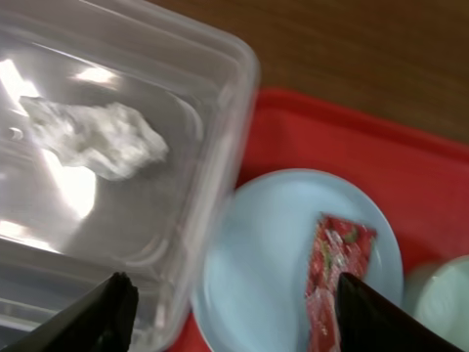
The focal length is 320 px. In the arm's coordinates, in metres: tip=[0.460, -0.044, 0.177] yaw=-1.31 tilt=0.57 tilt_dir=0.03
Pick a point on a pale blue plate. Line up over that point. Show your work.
Pale blue plate: at (249, 293)
Spot straight below the gripper: (211, 251)
Error right in the image ≈ 0.042 m
Error up in the image ≈ -0.051 m
Image right, in the arm's axes = (cos(yaw), sin(yaw)) = (cos(-1.31), sin(-1.31)) = (0.258, -0.966)
Image up, in the arm's axes = (-sin(yaw), cos(yaw)) = (0.966, 0.258)
Move = error right · image right + error up · image up = 0.042 · (0.258, -0.966) + (-0.051) · (0.966, 0.258) = (-0.038, -0.054) m
New position = tip + move = (0.460, -0.044) + (-0.038, -0.054) = (0.422, -0.098) m
Length of the move = √((-0.038)² + (-0.054)²) = 0.066 m
Lined up already (within 0.02 m)? 0.066 ≥ 0.02, so no
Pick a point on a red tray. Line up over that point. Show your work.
Red tray: at (438, 184)
Spot straight below the gripper: (211, 251)
Error right in the image ≈ 0.234 m
Error up in the image ≈ 0.050 m
Image right, in the arm's axes = (cos(yaw), sin(yaw)) = (cos(-1.31), sin(-1.31)) = (0.258, -0.966)
Image up, in the arm's axes = (-sin(yaw), cos(yaw)) = (0.966, 0.258)
Move = error right · image right + error up · image up = 0.234 · (0.258, -0.966) + 0.050 · (0.966, 0.258) = (0.109, -0.213) m
New position = tip + move = (0.460, -0.044) + (0.109, -0.213) = (0.569, -0.257) m
Length of the move = √(0.109² + (-0.213)²) = 0.239 m
Lined up already (within 0.02 m)? 0.239 ≥ 0.02, so no
